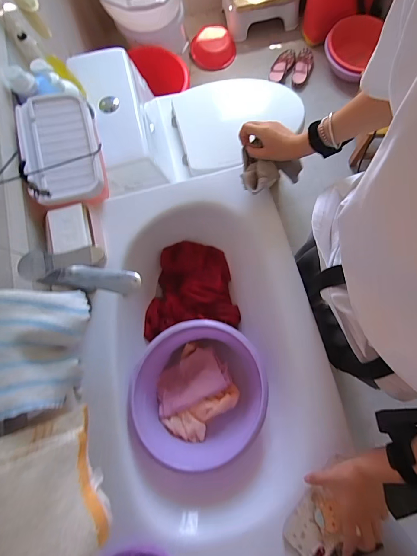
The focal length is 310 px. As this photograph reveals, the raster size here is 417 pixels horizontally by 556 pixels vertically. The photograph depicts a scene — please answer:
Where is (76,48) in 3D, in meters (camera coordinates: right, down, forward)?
(-0.552, -0.998, 1.328)

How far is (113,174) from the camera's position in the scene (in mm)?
890

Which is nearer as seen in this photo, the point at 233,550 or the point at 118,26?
the point at 233,550

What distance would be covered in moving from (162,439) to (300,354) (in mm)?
317

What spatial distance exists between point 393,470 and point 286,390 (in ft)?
0.899

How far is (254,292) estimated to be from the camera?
0.725 meters

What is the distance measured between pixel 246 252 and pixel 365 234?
432mm

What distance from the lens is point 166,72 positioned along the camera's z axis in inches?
51.94

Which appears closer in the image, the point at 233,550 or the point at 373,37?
the point at 233,550

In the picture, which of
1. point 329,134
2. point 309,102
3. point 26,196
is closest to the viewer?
point 329,134

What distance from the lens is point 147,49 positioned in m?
1.227

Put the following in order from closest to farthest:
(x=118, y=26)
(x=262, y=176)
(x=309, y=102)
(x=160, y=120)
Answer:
(x=262, y=176)
(x=160, y=120)
(x=118, y=26)
(x=309, y=102)

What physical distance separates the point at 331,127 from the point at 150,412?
609mm

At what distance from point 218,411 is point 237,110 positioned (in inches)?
42.79

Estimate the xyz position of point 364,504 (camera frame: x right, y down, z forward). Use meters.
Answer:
(0.243, 0.336, 0.485)

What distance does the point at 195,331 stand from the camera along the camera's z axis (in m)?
0.658

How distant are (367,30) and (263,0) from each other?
1.840ft

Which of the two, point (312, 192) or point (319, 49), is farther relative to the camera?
point (319, 49)

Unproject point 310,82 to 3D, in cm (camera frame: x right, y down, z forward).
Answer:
(56.0, -105.7, 149.7)

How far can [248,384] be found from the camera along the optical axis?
677 millimetres

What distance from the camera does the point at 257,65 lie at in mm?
1642

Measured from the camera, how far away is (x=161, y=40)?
136.7 cm

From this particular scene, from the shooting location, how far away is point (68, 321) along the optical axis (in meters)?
0.449
